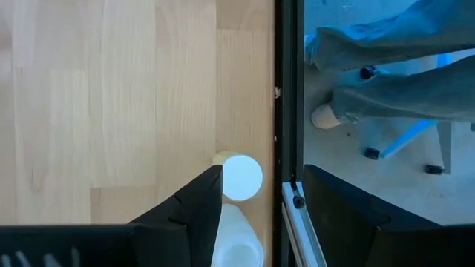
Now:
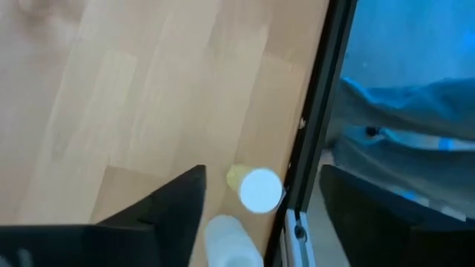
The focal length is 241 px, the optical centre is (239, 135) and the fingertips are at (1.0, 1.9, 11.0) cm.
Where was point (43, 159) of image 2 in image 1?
[24, 198]
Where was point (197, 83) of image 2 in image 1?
[156, 81]
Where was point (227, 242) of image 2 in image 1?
[226, 231]
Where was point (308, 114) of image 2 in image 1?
[280, 81]
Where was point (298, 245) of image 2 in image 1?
[300, 216]
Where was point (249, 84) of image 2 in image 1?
[210, 67]
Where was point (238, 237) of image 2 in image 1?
[236, 224]
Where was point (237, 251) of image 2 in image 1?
[234, 239]
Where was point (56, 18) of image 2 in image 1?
out of view
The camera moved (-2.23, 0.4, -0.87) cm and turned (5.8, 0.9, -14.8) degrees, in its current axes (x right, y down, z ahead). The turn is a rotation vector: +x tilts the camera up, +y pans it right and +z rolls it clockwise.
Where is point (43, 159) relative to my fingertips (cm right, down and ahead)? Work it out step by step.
Match in image 1: (24, 198)
Lens distortion: small
Corrected for the turn = (24, 198) rotated by (-5.8, -0.9, 14.8) degrees = (0, 165)
Disparity in x = 0 - 43 = -43 px
Pixels from centre = 0 - 239 = -239 px
Depth = (focal length * move right - pixels from centre * move ahead) / disparity = (241 * (-2.23) - (-239) * (-0.87)) / (-43) = (-537.43 - 207.93) / (-43) = -745.36 / (-43) = 17.3 cm
Right of the camera ≈ -14.3 cm
Down from the camera ≈ 1.7 cm
From the fingertips = (right, down, depth) - fingertips = (-14.3, 1.7, 17.3) - (1.0, 1.9, 11.0) = (-15.3, -0.2, 6.3) cm
Would closing now pinch that exact spot? no
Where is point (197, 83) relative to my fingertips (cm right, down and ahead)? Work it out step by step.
Match in image 1: (156, 81)
Lens distortion: small
Corrected for the turn = (156, 81) rotated by (-5.8, -0.9, 14.8) degrees = (167, 86)
Disparity in x = 167 - 197 = -30 px
Pixels from centre = 167 - 239 = -72 px
Depth = (focal length * move right - pixels from centre * move ahead) / disparity = (241 * (-2.23) - (-72) * (-0.87)) / (-30) = (-537.43 - 62.64) / (-30) = -600.07 / (-30) = 20.0 cm
Right of the camera = (x - centre x) * depth / focal length = (197 - 239) * 20.0 / 241 = -3.5 cm
Down from the camera = (y - centre y) * depth / focal length = (83 - 135) * 20.0 / 241 = -4.3 cm
From the fingertips = (right, down, depth) - fingertips = (-3.5, -4.3, 20.0) - (1.0, 1.9, 11.0) = (-4.5, -6.2, 9.0) cm
Would closing now pinch that exact spot? no
